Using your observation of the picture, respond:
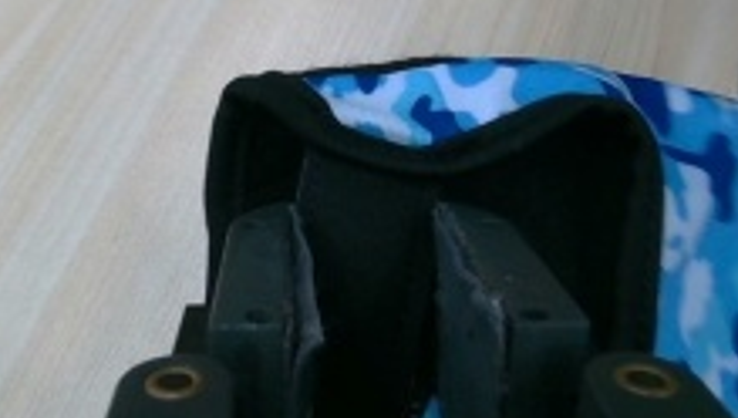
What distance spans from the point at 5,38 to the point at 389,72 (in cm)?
15.1

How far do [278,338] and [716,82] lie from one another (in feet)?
0.54

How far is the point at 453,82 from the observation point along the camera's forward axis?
9.8cm

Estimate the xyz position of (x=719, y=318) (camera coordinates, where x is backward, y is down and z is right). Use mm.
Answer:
(-103, 15, 47)

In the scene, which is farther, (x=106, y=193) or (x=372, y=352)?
(x=106, y=193)

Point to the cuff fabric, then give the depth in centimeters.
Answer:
(375, 170), 9.8 centimeters

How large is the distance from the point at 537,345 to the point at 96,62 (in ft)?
0.54

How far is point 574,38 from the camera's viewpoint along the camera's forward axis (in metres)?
0.20

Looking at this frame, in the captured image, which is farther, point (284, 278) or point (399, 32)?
point (399, 32)

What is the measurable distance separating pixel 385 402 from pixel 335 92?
1.67 inches

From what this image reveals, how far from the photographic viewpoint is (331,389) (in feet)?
0.32

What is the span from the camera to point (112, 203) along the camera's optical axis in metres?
0.18

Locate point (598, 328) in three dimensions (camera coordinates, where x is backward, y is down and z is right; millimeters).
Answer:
(-99, 16, 30)

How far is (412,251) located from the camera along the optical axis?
98 mm

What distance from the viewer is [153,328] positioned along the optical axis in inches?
6.85

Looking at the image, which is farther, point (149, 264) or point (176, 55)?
point (176, 55)

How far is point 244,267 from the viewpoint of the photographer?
0.280 feet

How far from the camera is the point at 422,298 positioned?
97mm
